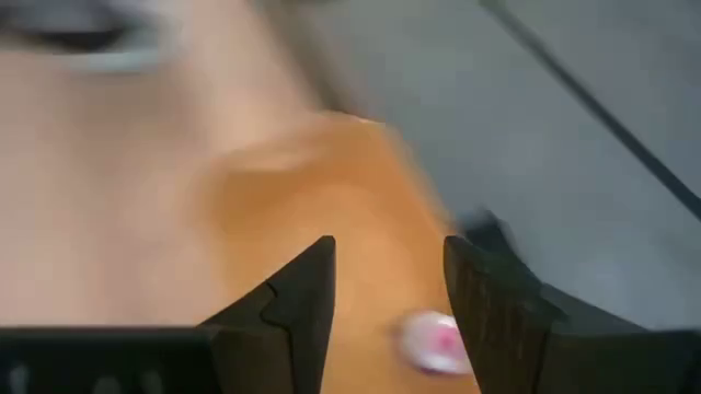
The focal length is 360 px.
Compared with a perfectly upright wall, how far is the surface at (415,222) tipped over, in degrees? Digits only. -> 9
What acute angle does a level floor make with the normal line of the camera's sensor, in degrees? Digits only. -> 65
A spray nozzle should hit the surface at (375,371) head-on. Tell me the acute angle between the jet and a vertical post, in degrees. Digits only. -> 3
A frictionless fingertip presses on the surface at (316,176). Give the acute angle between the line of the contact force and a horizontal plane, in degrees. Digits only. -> 13
